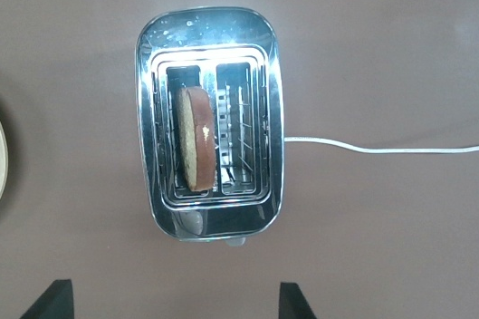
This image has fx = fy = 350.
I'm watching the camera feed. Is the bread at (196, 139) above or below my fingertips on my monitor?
above
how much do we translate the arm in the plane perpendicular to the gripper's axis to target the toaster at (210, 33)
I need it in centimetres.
right 2.0 cm; up 16.8 cm
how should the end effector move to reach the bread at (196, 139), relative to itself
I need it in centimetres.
right 0.7 cm; up 6.3 cm; forward 16.1 cm
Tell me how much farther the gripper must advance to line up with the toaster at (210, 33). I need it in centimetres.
21.2 cm
